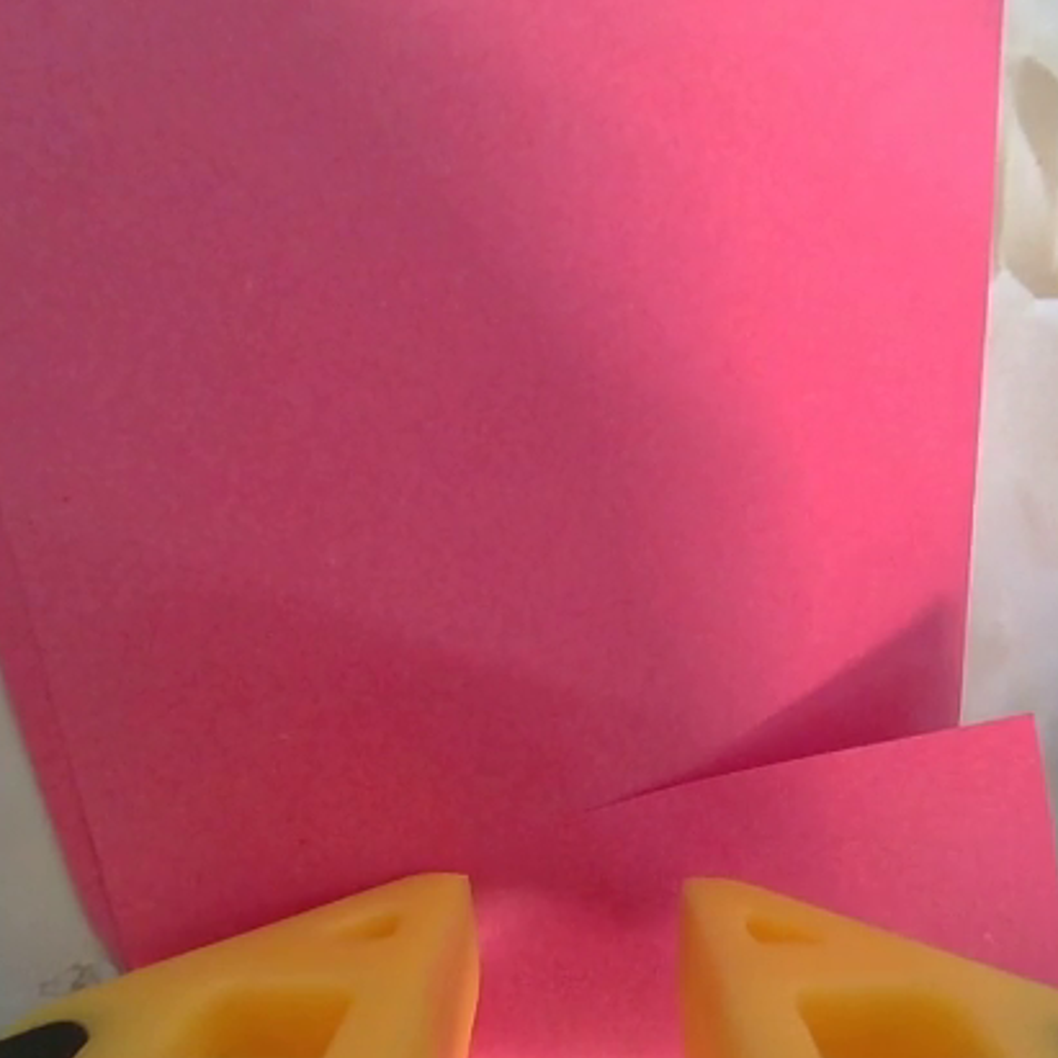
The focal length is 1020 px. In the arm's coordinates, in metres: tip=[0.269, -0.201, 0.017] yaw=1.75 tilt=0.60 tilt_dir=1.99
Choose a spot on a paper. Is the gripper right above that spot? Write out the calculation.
Paper: pixel (464, 325)
Going straight down, the gripper lands at: (555, 905)
Gap right in the image ≈ -0.006 m
Gap up in the image ≈ 0.054 m
Image right, in the arm's axes = (cos(yaw), sin(yaw)) = (cos(1.75), sin(1.75)) = (-0.178, 0.984)
Image up, in the arm's axes = (-sin(yaw), cos(yaw)) = (-0.984, -0.178)
Move = gap right * image right + gap up * image up = -0.006 * (-0.178, 0.984) + 0.054 * (-0.984, -0.178) = (-0.052, -0.016) m
Target = tip + move = (0.269, -0.201) + (-0.052, -0.016) = (0.217, -0.217) m
Length of the move = sqrt((-0.052)^2 + (-0.016)^2) = 0.054 m
Lined up (within 0.02 m)? 0.054 >= 0.02, so no
